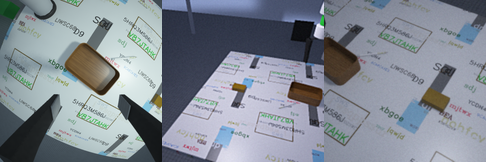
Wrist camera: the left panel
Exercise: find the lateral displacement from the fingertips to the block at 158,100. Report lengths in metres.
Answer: 0.331 m right, more or less.
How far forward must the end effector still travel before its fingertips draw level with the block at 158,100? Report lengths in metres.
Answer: 0.175 m or so.
